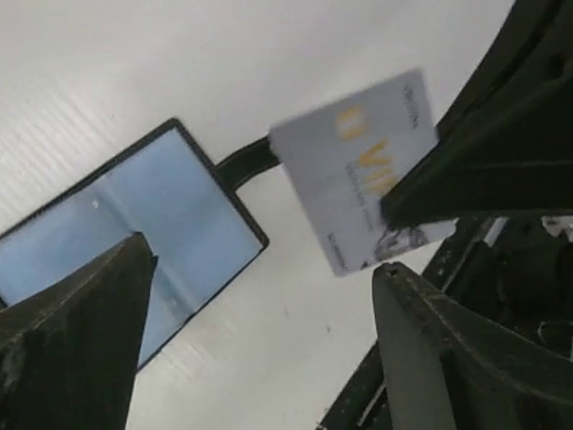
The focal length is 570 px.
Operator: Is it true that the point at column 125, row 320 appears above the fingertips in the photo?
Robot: No.
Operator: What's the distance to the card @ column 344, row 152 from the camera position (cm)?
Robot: Estimated at 20 cm.
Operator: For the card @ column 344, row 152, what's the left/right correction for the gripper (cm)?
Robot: My estimate is 3 cm to the right.
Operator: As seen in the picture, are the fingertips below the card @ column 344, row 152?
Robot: Yes.
